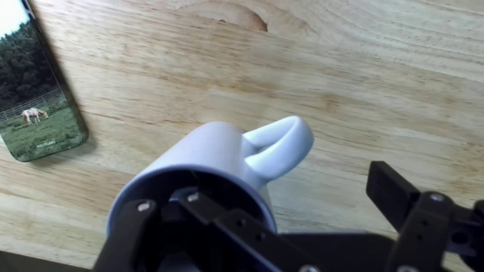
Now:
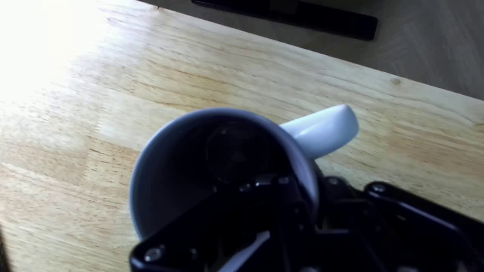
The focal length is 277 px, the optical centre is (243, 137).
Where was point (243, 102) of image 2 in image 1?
out of view
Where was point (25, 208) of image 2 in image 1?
out of view
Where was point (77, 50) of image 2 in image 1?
out of view
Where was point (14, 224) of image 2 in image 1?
out of view
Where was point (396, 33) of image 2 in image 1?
out of view
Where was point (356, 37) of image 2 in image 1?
out of view
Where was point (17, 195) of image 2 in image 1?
out of view
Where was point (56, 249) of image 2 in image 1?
[105, 19]
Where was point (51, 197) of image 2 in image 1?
out of view
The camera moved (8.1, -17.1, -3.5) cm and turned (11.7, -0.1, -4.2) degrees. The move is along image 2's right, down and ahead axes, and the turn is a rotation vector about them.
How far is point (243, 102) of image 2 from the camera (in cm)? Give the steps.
Same point in image 1: out of view, so can't triangulate
Depth: about 26.3 cm
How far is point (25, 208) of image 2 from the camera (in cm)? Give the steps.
Same point in image 1: out of view, so can't triangulate
Depth: about 28.0 cm
